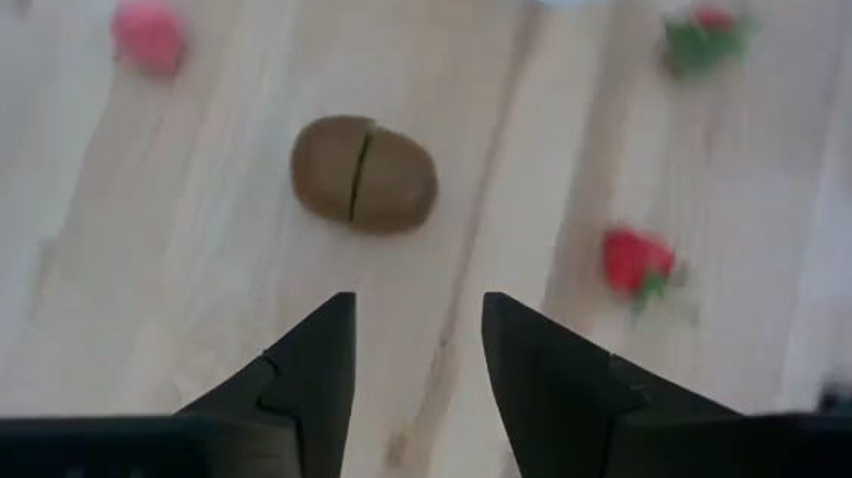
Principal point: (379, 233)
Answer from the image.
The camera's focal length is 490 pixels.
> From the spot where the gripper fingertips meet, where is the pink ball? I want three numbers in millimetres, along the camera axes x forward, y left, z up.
(112, 115, 114)
